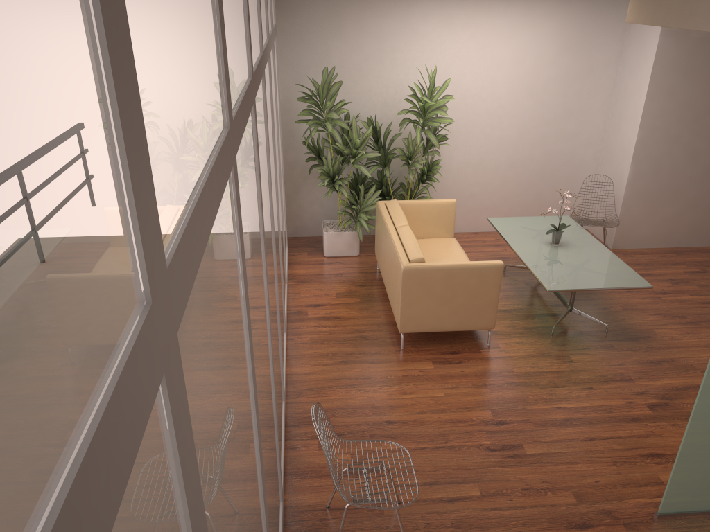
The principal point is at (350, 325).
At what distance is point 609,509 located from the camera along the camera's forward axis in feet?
12.4

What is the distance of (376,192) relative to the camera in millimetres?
6894

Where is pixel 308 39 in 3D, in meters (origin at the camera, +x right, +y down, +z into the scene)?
(-0.46, -3.15, 6.74)

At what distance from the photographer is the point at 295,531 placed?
11.8ft

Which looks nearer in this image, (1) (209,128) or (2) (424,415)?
(1) (209,128)

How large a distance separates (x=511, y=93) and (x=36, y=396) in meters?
7.62

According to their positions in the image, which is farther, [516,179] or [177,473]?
[516,179]

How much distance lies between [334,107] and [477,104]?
5.96 ft

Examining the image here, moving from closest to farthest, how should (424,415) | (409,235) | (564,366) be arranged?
1. (424,415)
2. (564,366)
3. (409,235)

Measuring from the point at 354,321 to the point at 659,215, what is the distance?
4.15m

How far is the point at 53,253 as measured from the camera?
1.51 feet

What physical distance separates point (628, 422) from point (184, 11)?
437cm

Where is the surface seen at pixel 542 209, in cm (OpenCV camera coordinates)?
(249, -150, 793)

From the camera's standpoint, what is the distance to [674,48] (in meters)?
6.42

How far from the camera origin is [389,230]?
5786mm

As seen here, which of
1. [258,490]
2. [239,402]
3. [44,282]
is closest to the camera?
[44,282]

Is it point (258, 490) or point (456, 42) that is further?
point (456, 42)

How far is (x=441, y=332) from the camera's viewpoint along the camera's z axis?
224 inches

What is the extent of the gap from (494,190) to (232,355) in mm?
6807

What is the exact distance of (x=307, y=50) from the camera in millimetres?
6790

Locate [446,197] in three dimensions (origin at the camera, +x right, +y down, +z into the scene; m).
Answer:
(1.21, -1.62, 7.75)

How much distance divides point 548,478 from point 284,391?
1969 millimetres

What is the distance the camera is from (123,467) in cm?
59
